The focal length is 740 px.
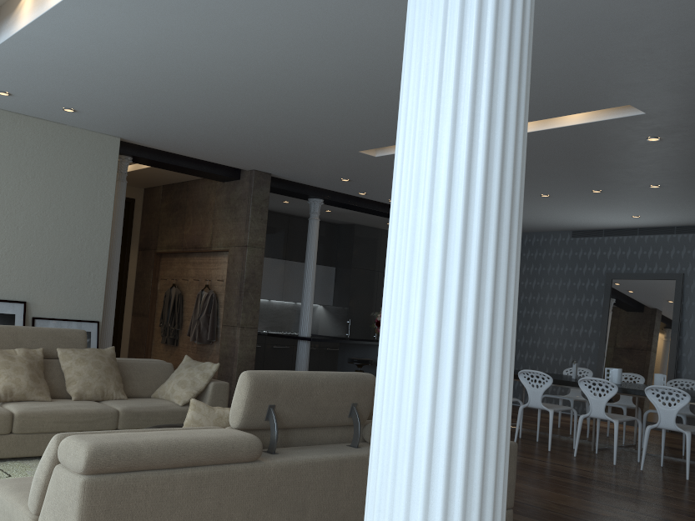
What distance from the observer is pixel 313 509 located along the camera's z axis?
3.18m

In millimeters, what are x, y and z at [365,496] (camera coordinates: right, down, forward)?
(80, 1087, 3388)

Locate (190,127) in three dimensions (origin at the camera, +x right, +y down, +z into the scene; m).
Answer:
(-1.57, -1.33, 7.40)

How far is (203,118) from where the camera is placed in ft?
23.0

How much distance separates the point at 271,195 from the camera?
11.1 metres

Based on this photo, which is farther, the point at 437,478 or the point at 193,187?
the point at 193,187

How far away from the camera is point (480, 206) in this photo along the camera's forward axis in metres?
0.89

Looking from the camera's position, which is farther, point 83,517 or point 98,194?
point 98,194

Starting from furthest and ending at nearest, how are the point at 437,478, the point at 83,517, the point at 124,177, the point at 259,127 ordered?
the point at 124,177 → the point at 259,127 → the point at 83,517 → the point at 437,478

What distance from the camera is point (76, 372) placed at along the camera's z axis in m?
5.93

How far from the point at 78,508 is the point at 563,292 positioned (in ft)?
35.3

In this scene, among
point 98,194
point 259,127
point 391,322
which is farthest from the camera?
point 98,194

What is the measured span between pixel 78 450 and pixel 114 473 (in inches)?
6.0

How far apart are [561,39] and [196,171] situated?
559cm

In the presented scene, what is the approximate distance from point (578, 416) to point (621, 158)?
568 cm

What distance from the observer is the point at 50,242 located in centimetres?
755

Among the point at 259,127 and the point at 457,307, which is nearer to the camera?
the point at 457,307

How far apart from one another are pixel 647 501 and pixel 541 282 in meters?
7.14

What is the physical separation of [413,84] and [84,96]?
246 inches

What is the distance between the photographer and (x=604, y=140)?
21.9ft

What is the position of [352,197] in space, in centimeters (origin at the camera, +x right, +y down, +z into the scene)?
(7, -92, 1079)

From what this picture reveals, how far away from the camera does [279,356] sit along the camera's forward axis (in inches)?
485

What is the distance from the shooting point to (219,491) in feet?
9.39
